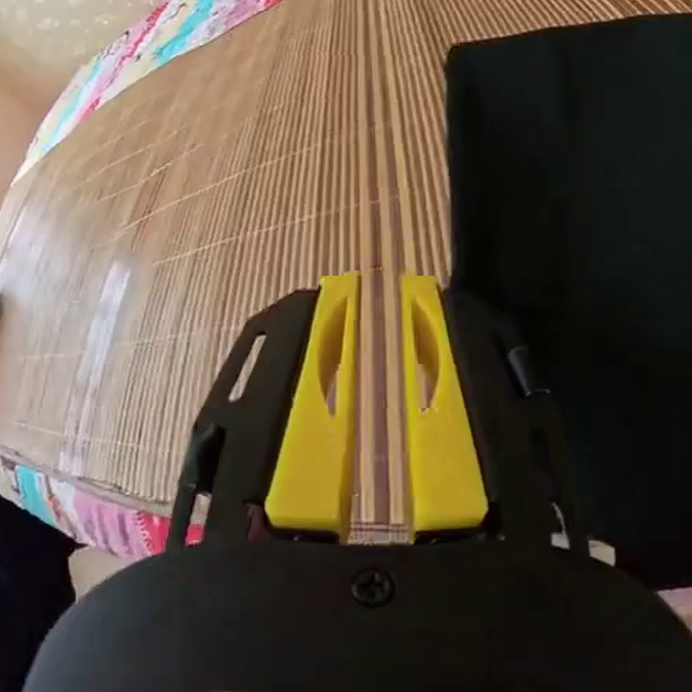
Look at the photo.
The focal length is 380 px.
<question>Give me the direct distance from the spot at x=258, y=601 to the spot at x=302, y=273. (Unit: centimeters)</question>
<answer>around 27.2 cm</answer>
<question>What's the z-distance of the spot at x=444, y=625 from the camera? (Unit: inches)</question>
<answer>around 1.8 in</answer>
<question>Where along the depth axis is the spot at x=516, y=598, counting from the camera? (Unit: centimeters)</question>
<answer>around 4.6 cm</answer>
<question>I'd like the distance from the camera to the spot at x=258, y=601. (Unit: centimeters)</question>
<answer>around 4.8 cm</answer>
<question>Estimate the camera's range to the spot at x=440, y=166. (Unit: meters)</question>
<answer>around 0.276 m</answer>
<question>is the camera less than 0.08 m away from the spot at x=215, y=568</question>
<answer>yep</answer>
